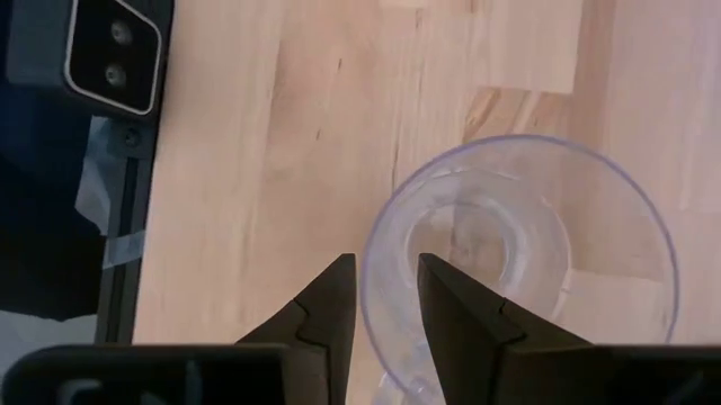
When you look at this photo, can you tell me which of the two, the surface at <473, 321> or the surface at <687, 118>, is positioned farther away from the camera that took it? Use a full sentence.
Measured from the camera, the farther of the surface at <473, 321> and the surface at <687, 118> is the surface at <687, 118>.
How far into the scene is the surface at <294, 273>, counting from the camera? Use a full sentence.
The surface at <294, 273> sits 0.175 m from the camera.
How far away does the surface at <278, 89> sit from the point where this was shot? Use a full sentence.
The surface at <278, 89> lies at roughly 0.179 m from the camera.
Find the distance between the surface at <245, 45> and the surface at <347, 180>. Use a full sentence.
Measured in 3D, the distance from the surface at <245, 45> to the surface at <347, 180> is 0.085 m.
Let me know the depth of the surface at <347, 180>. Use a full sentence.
The surface at <347, 180> lies at roughly 0.174 m from the camera.
